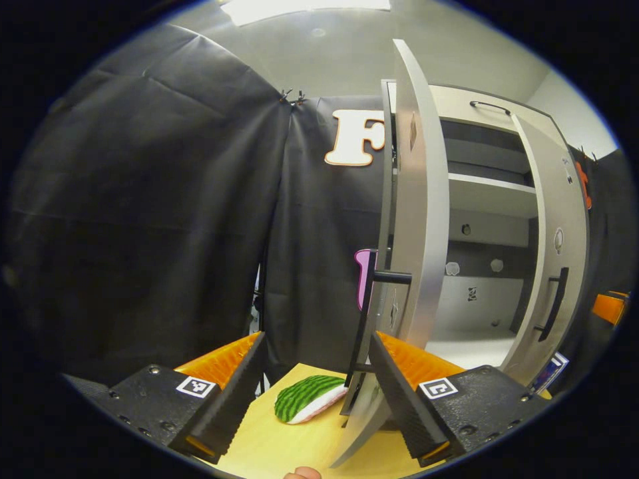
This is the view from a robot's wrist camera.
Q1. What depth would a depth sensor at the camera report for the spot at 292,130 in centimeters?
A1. Roughly 74.1 cm.

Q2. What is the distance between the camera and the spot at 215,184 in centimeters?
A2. 44.8 cm or so.

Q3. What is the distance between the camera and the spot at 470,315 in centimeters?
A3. The camera is 50.0 cm from the spot at 470,315.

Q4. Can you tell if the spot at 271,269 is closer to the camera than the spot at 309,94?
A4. yes

